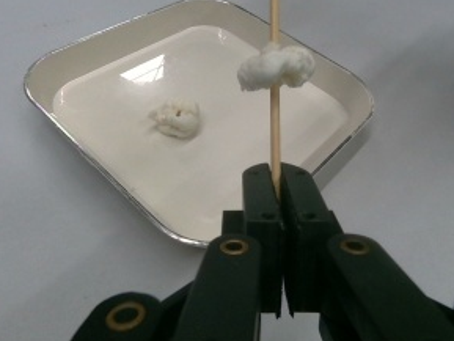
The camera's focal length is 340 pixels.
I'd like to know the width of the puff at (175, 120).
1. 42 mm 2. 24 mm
2
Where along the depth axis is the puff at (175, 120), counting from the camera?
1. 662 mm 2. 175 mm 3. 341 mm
2
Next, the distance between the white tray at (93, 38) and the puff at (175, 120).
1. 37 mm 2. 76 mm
2
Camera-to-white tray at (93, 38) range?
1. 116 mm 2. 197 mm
2
